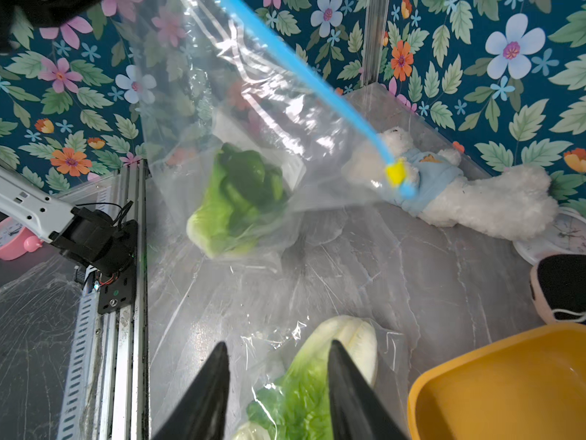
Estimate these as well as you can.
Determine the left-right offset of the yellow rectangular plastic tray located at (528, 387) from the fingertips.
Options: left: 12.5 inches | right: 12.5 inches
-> right: 12.5 inches
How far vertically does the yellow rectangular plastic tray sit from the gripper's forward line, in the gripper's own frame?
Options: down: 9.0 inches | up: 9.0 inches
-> down: 9.0 inches
